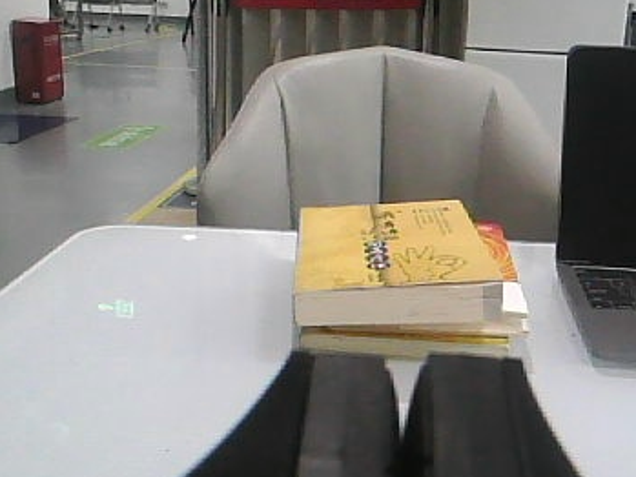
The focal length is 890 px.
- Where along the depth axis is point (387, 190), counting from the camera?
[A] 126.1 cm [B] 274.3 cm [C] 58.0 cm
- [A]
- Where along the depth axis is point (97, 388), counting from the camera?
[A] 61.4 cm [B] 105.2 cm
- [A]
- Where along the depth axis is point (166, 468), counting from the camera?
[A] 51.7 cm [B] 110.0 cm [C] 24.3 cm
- [A]
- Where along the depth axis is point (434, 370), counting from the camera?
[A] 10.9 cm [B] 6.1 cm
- [A]
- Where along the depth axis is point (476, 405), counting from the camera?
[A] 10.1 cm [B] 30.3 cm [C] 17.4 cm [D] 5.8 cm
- [A]
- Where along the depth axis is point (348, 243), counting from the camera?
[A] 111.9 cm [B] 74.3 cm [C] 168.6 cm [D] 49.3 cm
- [B]
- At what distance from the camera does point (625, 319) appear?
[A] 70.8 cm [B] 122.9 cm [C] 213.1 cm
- [A]
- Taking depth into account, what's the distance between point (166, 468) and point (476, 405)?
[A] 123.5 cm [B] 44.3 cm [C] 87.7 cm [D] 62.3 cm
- [B]
